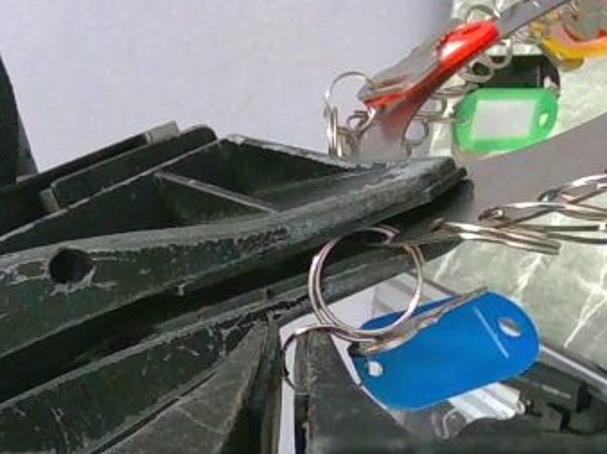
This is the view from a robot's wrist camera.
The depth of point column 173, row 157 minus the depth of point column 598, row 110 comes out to -28.5 centimetres.
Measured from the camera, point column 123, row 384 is 15.3 centimetres away.
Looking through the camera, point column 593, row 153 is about 12.1 centimetres away.
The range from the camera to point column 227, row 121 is 55.6 centimetres.
